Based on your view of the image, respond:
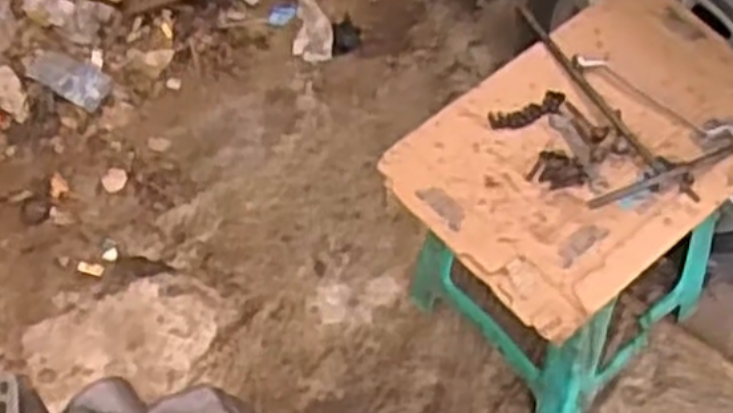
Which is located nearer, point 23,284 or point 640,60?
point 640,60

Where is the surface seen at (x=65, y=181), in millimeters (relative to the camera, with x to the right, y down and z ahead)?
(-474, -40, 1587)

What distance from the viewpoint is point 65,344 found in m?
1.463

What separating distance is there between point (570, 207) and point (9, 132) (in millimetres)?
983

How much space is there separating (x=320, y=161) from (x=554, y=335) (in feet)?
2.284

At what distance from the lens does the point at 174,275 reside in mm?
1521

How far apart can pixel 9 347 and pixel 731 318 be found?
106.4 centimetres

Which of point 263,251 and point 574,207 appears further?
point 263,251

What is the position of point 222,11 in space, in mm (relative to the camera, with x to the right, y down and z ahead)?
(-247, -335, 1721)

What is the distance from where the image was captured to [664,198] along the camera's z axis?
40.96 inches

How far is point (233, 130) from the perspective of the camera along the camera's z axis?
163.0cm

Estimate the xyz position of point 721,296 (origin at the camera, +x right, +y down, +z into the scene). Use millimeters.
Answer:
(521, 132, 1447)

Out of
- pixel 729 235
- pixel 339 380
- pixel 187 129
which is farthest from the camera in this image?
pixel 187 129

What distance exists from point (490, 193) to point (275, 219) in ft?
1.903

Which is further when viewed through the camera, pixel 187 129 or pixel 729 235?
pixel 187 129

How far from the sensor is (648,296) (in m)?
1.477

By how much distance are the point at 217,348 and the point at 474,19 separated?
70.6cm

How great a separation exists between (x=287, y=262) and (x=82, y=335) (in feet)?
1.051

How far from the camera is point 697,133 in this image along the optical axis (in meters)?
1.085

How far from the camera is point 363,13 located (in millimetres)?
1735

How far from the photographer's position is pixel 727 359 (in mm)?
1409

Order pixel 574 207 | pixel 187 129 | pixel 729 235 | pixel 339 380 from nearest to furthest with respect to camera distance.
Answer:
pixel 574 207, pixel 729 235, pixel 339 380, pixel 187 129

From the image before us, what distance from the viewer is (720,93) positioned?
43.83 inches
